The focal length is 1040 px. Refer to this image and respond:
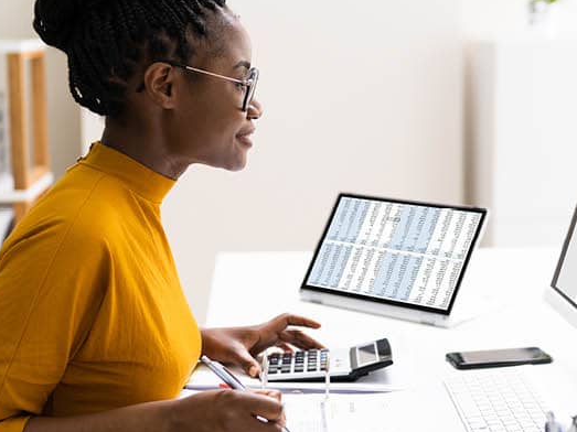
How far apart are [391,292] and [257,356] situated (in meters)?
0.28

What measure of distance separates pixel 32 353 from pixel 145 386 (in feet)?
0.45

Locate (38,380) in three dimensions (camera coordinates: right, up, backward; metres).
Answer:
(-0.23, -0.15, -1.00)

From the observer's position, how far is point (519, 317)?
5.24ft

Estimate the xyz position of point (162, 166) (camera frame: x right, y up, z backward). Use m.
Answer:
(-0.13, 0.05, -1.13)

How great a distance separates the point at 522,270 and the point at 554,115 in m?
0.93

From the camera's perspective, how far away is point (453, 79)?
2810 millimetres

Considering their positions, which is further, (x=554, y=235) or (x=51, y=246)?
(x=554, y=235)

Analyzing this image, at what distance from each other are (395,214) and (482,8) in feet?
4.35

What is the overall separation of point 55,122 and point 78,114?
7 cm

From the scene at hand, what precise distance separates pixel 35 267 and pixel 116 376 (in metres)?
0.15

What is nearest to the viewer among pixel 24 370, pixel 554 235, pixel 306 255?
pixel 24 370

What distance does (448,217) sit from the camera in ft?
5.39

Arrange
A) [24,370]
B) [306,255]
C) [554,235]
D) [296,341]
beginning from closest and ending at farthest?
[24,370] < [296,341] < [306,255] < [554,235]

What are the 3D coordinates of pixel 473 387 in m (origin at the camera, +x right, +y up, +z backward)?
(0.23, -0.21, -1.28)

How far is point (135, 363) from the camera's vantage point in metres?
1.07

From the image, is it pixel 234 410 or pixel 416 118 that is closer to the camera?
pixel 234 410

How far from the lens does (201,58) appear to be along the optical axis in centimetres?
110

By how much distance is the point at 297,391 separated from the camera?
4.22 feet

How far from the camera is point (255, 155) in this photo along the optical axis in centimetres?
282

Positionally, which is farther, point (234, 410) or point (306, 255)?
point (306, 255)

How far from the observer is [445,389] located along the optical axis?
50.7 inches

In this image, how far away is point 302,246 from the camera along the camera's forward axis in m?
2.88
